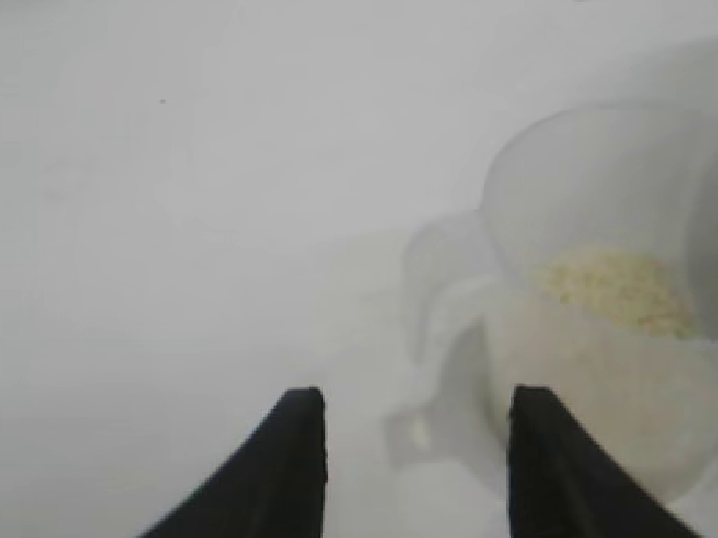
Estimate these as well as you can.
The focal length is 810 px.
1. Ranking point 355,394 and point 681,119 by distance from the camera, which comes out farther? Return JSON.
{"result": "point 681,119"}
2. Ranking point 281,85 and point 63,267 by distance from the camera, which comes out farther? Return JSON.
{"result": "point 281,85"}
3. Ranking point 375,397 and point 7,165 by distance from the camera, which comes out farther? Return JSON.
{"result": "point 7,165"}
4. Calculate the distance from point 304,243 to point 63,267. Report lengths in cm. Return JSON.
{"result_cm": 7.6}
